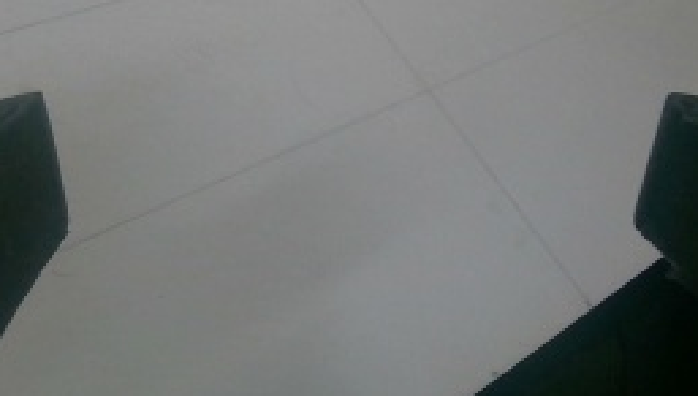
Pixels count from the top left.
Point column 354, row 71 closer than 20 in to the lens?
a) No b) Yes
b
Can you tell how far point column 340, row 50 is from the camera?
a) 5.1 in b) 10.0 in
b
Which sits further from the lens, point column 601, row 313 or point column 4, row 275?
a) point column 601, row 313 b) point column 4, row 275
a
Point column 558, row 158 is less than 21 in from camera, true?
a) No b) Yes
b
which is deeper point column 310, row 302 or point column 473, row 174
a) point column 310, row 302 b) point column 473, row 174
b
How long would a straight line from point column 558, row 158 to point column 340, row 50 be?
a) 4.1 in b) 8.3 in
a
